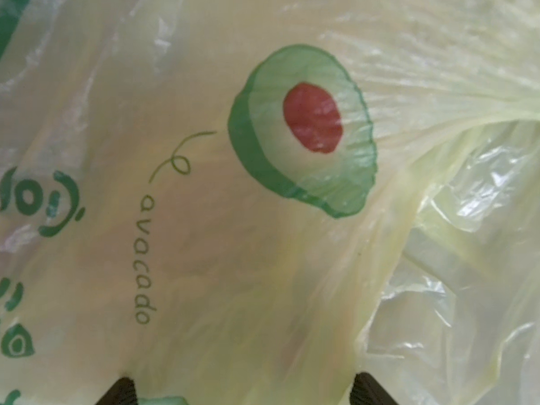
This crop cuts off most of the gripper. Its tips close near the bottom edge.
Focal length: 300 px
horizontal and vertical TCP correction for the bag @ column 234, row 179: left 3mm, then up 62mm
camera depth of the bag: 77mm
